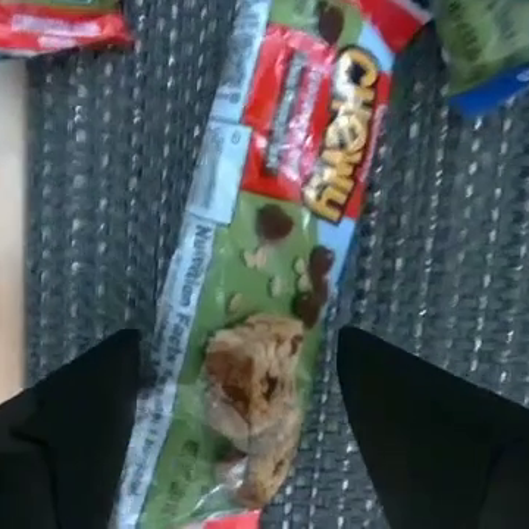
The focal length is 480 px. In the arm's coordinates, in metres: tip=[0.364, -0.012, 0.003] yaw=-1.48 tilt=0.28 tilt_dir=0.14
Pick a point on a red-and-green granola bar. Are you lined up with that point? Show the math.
Red-and-green granola bar: pixel (272, 279)
Where the gripper would land: (242, 352)
Offset right in the image: about 0.006 m
Offset up in the image: about 0.018 m
Image right, in the arm's axes = (cos(yaw), sin(yaw)) = (cos(-1.48), sin(-1.48)) = (0.091, -0.996)
Image up, in the arm's axes = (-sin(yaw), cos(yaw)) = (0.996, 0.091)
Move = offset right * image right + offset up * image up = 0.006 * (0.091, -0.996) + 0.018 * (0.996, 0.091) = (0.018, -0.004) m
New position = tip + move = (0.364, -0.012) + (0.018, -0.004) = (0.382, -0.016) m
Length of the move = sqrt(0.018^2 + (-0.004)^2) = 0.018 m
Lined up (within 0.02 m)? 0.018 < 0.02, so yes
